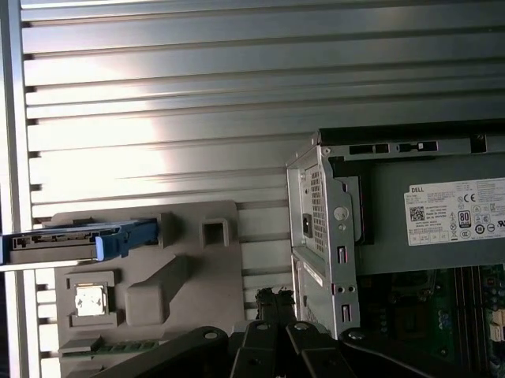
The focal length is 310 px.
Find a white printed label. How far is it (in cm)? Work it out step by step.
Location: (460, 210)
Opposite edges: (453, 181), (459, 241)
Span in the image = √((459 - 453)² + (241 - 181)²) = 60 px
True span ≈ 4.2 cm
Distance from the camera = focal length × true span / span in the image = 310 × 4.2 / 60 = 21.7 cm
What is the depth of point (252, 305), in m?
0.37
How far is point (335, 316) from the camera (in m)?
0.20
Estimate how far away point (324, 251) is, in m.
0.21
